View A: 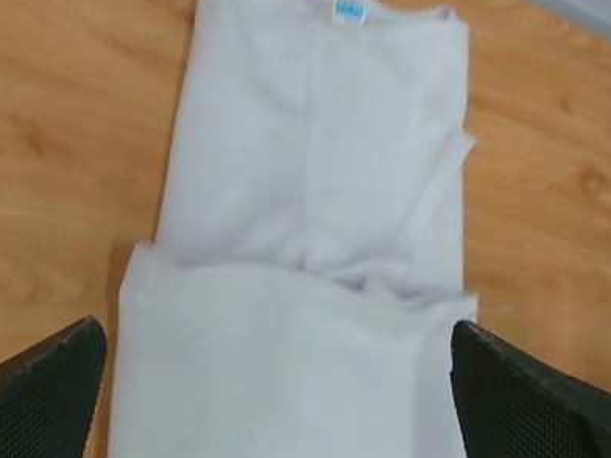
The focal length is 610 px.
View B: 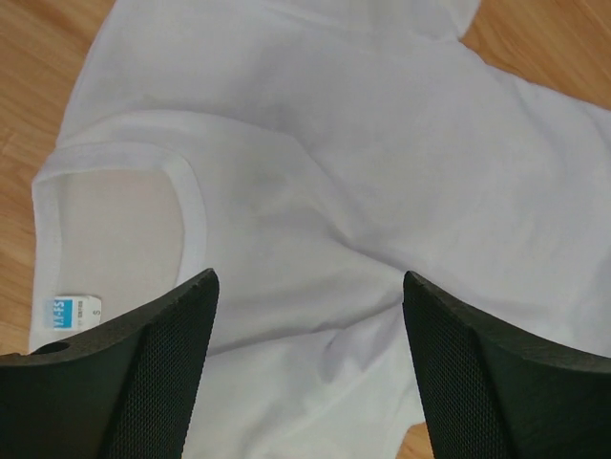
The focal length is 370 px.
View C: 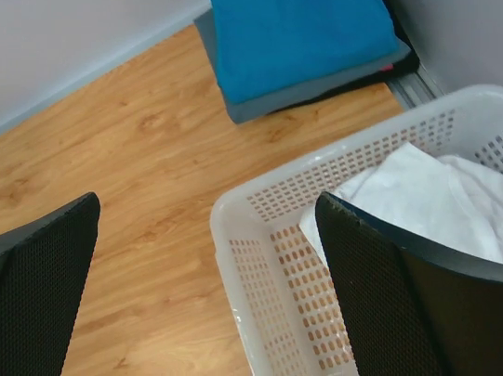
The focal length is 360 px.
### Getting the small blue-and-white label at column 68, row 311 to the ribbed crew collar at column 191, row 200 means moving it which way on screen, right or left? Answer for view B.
Right

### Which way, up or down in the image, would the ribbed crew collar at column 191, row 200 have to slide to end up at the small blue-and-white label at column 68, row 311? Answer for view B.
Down

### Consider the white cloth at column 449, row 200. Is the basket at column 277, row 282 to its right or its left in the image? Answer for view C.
Left

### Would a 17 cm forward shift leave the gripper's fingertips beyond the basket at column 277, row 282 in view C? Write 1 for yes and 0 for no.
1

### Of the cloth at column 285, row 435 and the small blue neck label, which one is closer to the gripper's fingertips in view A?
The cloth

